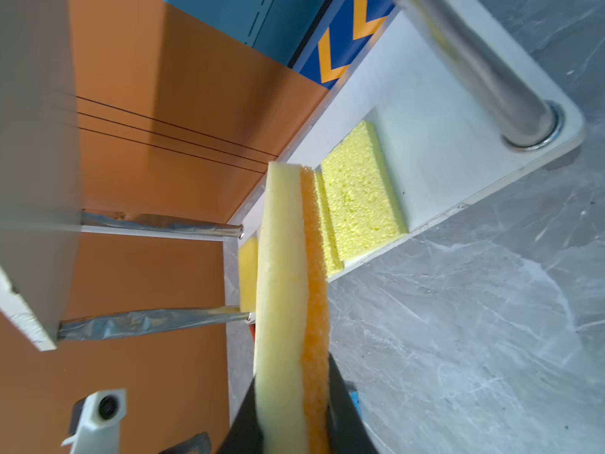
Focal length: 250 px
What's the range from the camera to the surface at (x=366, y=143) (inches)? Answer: 10.0 inches
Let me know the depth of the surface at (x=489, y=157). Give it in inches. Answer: 7.2 inches
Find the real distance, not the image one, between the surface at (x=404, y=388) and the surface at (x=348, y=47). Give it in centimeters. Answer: 46.4 centimeters
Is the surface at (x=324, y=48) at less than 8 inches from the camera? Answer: No
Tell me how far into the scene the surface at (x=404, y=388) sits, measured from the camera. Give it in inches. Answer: 11.5 inches
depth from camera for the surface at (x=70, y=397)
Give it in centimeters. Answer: 57.3 centimeters
